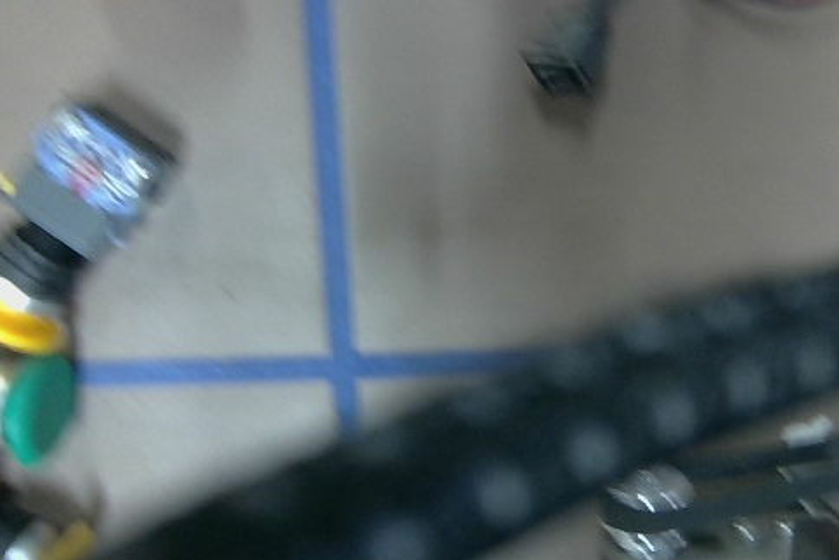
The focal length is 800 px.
Sharing only one half of the picture, left or right, which half would mostly show the green button @ (39, 413)?
Left
Annotating this image, I draw a line starting at the gripper and ending at the green button @ (39, 413). Does it head right or left?
Left
